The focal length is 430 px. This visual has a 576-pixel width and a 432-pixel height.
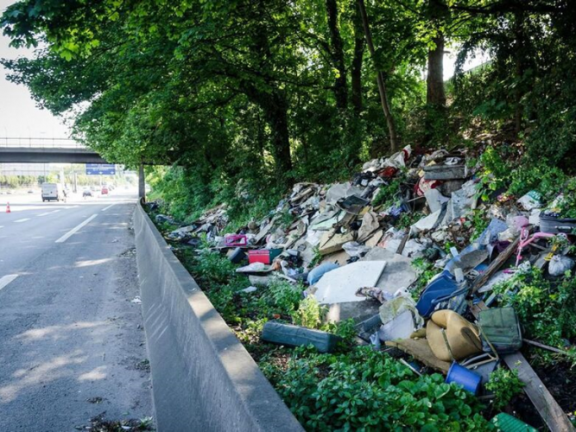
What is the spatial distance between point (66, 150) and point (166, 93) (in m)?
36.7

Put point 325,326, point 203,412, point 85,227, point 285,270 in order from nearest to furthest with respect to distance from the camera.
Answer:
point 203,412 → point 325,326 → point 285,270 → point 85,227

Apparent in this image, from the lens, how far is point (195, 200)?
834 inches

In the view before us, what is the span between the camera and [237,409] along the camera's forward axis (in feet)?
7.45

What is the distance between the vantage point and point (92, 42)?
7.34 m

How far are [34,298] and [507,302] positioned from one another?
6.58 metres

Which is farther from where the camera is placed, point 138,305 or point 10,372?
point 138,305

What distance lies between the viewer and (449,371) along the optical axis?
3491 millimetres

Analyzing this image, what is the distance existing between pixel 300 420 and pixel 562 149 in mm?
5840

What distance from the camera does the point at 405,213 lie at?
7.87 m

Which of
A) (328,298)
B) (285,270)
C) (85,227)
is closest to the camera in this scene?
(328,298)

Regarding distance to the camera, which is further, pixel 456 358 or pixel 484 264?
pixel 484 264

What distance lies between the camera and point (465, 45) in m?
8.81

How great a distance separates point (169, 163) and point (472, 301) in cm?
2221

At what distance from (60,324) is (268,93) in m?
10.7

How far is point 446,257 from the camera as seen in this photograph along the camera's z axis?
5695mm

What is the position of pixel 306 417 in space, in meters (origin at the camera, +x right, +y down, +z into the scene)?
(0.12, 1.30, 2.78)

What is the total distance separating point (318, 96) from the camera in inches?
581

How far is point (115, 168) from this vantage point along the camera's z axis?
207ft

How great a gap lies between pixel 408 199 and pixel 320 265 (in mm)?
2269

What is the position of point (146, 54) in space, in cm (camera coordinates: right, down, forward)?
(-362, -412, 1115)

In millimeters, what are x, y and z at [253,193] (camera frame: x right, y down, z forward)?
(-1242, -826, 15655)
